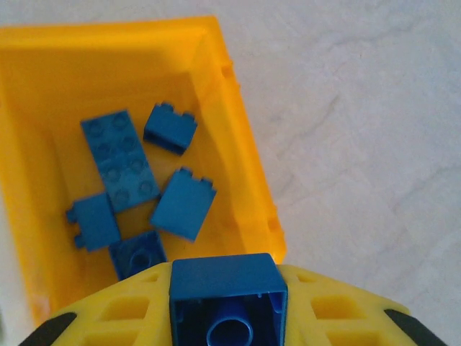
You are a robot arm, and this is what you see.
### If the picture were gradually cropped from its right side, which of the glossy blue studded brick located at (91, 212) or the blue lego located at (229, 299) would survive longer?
the glossy blue studded brick

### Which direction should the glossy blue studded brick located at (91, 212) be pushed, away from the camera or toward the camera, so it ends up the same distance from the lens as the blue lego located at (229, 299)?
toward the camera

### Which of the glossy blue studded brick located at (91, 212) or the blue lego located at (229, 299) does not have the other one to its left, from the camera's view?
the glossy blue studded brick

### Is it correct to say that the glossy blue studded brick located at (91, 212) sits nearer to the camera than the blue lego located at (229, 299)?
no

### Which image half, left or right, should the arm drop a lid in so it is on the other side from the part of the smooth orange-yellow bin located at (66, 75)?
right

